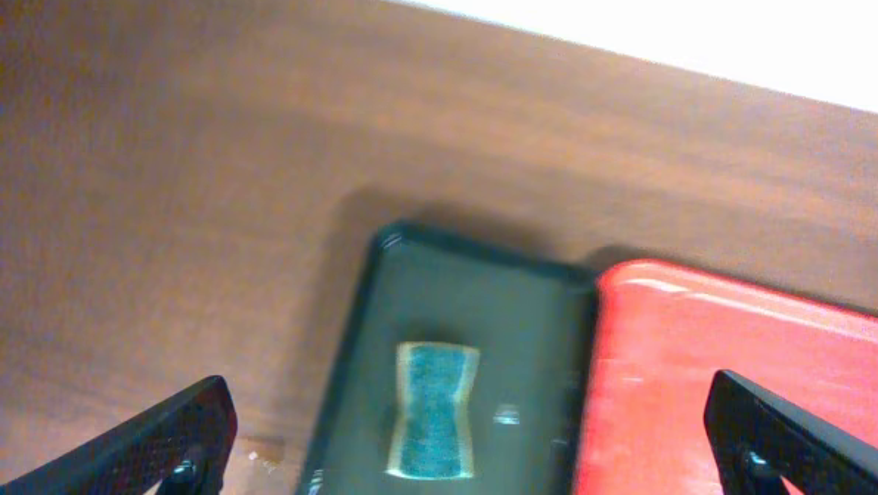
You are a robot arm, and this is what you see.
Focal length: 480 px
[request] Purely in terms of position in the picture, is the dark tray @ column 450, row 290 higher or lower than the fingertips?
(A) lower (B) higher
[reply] (B)
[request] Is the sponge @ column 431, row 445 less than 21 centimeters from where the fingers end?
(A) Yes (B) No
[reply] (B)
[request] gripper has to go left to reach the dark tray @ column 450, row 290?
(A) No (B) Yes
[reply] (B)
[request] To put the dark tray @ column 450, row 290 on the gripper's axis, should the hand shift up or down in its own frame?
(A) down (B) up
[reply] (A)
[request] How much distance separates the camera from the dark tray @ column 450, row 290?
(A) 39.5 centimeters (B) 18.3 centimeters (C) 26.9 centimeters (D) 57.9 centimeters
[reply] (A)
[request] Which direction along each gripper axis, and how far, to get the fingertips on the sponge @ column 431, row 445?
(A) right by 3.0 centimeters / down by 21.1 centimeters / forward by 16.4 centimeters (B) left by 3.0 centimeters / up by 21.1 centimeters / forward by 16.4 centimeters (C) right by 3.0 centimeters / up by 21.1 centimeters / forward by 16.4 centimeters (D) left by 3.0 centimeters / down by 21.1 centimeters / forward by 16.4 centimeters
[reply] (D)
